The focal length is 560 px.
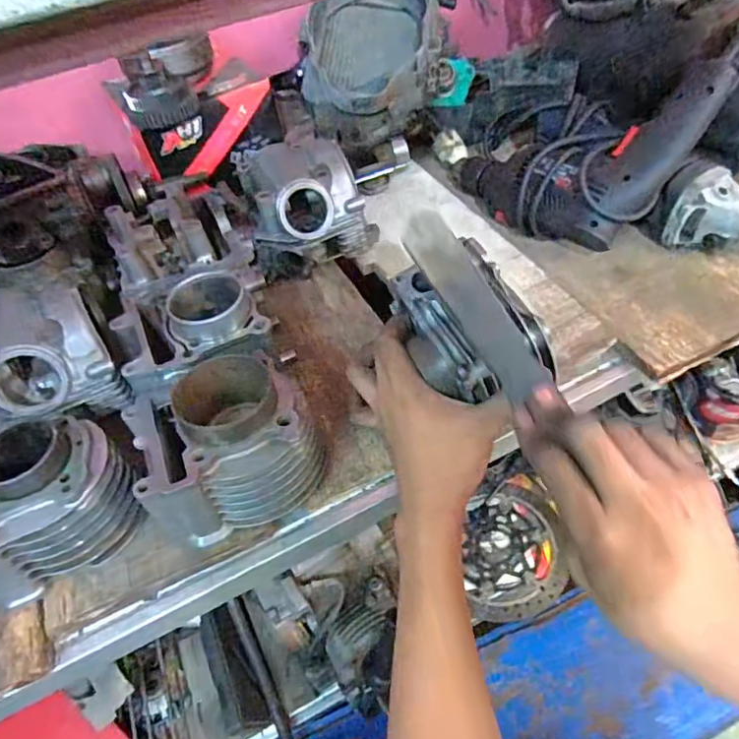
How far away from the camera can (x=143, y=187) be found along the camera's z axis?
2.105 ft

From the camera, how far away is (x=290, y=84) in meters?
0.750

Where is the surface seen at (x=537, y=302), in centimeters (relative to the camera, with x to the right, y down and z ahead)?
(16.4, -6.5, 53.6)

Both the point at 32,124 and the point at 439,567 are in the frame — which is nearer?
the point at 439,567

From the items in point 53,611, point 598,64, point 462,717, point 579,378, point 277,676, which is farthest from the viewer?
point 277,676

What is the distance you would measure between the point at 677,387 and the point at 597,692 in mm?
561

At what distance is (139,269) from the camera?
0.533 meters

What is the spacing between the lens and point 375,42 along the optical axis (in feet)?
2.340

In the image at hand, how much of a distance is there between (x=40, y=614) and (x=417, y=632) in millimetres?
272

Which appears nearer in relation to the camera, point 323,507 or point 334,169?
point 323,507

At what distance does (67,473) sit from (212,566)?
0.123 metres

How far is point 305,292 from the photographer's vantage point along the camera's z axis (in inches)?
23.52

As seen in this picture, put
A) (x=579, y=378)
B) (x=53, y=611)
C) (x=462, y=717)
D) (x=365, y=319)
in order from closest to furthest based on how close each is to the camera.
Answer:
(x=462, y=717)
(x=53, y=611)
(x=579, y=378)
(x=365, y=319)

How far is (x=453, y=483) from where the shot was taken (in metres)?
0.395

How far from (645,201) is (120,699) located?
90.3 centimetres

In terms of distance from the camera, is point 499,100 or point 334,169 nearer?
point 334,169

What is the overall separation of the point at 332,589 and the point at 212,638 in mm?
244

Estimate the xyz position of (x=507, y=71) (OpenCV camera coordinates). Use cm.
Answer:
(19.2, -41.3, 77.8)

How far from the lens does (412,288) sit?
424 millimetres

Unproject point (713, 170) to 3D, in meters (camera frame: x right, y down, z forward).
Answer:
(0.322, -0.186, 0.512)

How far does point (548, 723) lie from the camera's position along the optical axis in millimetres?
819

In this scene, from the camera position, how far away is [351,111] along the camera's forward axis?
0.657m

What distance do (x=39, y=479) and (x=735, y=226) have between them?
0.612 m
